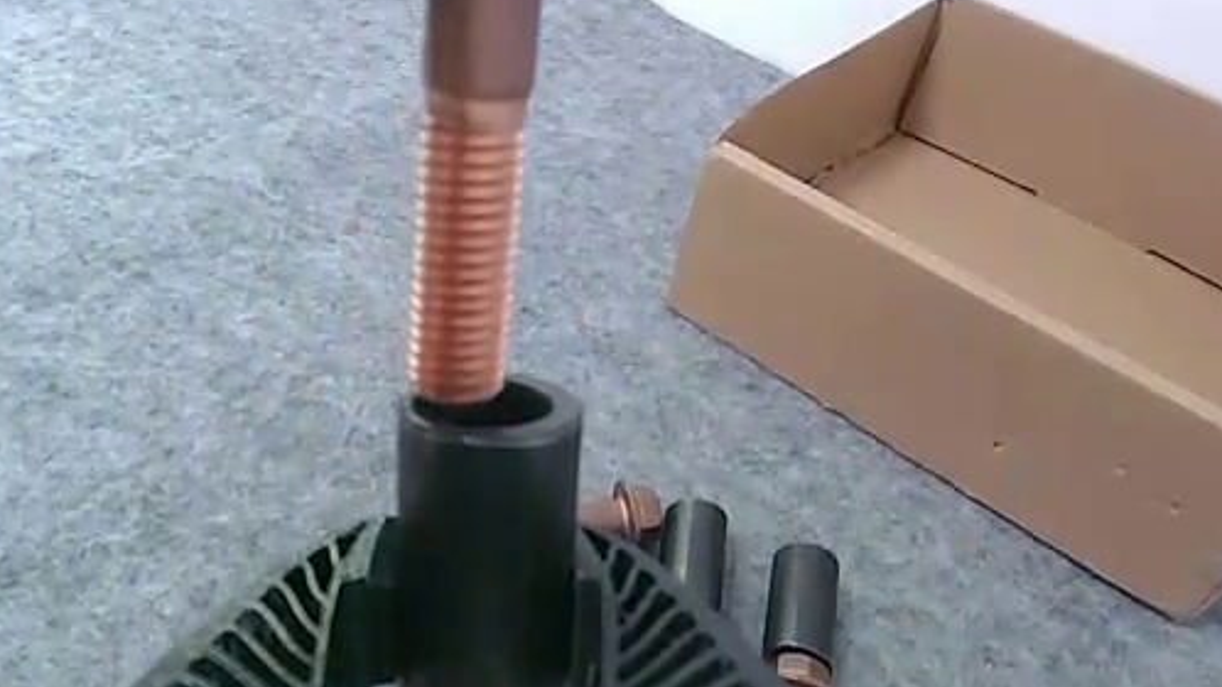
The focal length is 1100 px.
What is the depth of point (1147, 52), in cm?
45.0
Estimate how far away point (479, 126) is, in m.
0.110
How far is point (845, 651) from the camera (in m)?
0.299
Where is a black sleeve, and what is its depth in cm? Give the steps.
Position in the image: (487, 575)
Opposite edges: (393, 555), (574, 568)
Apparent size = √((574 − 393)² + (568 − 555)²) = 181 px
Real size ≈ 2.0 cm
Depth = focal length × real size ÷ apparent size = 1100 × 2.0 ÷ 181 = 12.2 cm
